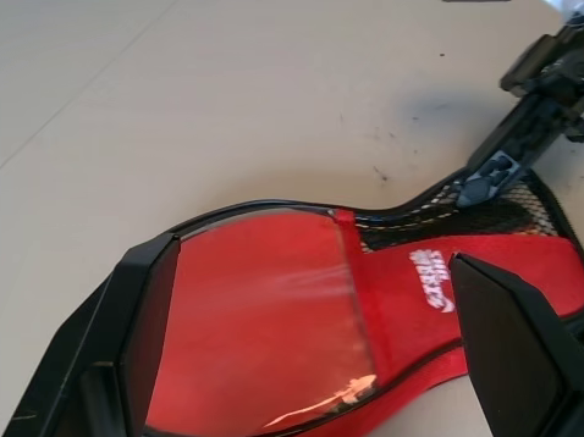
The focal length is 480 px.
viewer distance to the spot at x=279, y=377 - 9 in
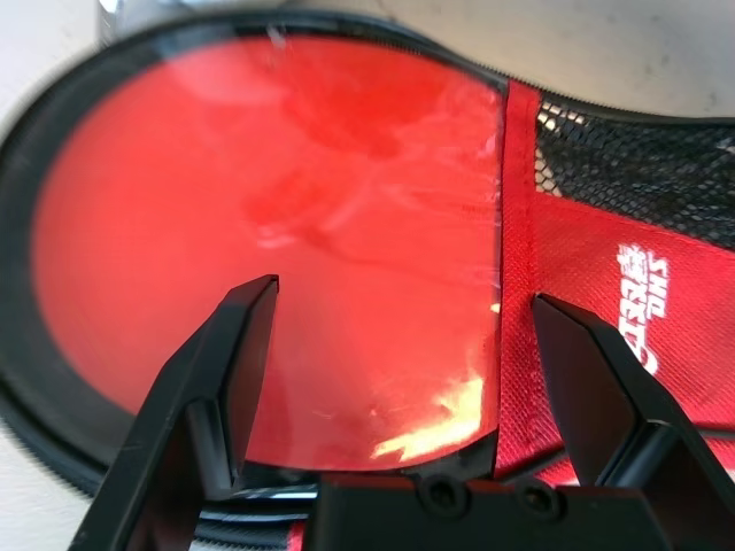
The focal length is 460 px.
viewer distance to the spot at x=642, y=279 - 6 in
